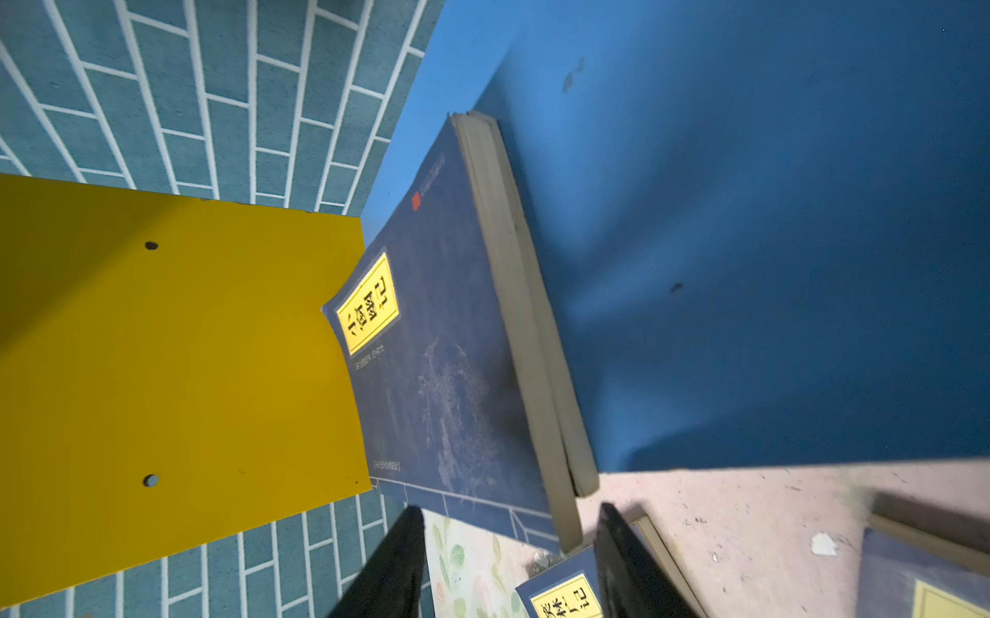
In the wrist camera view, aligning the jaws with the book at (438, 314) takes a move of 23 mm left and 30 mm up.
The approach-axis offset between the TCP and the book at (438, 314) is 60 mm.
